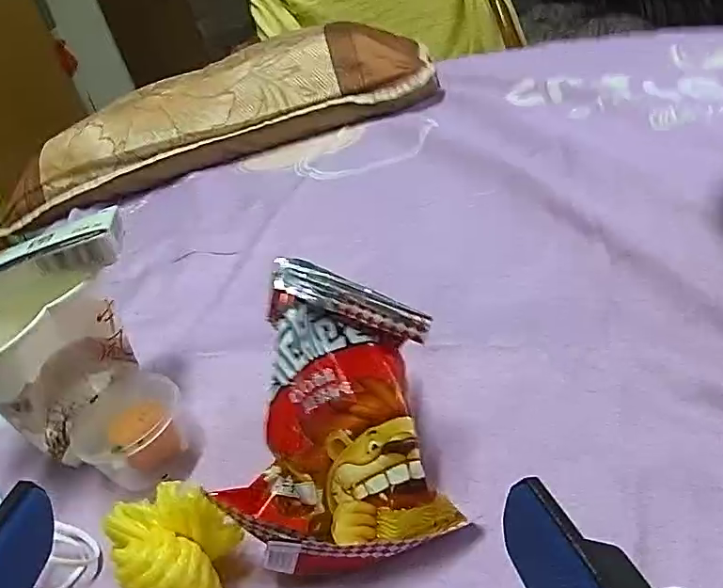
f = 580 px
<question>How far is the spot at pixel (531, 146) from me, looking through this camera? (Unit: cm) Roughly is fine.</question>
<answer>Approximately 43 cm</answer>
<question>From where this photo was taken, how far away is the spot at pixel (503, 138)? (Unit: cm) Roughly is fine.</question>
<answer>Approximately 46 cm</answer>
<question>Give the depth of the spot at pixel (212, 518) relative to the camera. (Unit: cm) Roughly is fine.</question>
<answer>Approximately 18 cm</answer>
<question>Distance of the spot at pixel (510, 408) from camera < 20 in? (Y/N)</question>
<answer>Y</answer>
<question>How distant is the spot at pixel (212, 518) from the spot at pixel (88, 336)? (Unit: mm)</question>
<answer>Approximately 127 mm</answer>
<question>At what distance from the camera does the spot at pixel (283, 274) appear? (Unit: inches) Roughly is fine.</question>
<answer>Approximately 8 in</answer>
